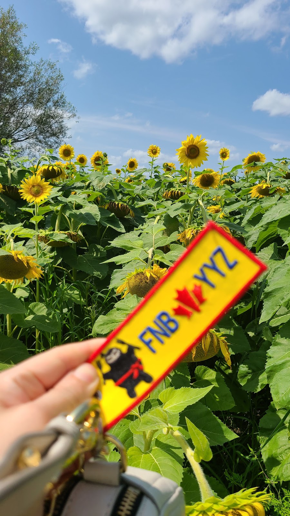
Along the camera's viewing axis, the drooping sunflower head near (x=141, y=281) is 1635 mm out.
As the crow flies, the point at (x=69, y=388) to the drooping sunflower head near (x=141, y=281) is 923 mm.
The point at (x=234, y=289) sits 743 mm from the camera.
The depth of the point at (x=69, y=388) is 723 mm.
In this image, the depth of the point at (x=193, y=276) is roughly 753 mm.
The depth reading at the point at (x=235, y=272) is 741 mm.
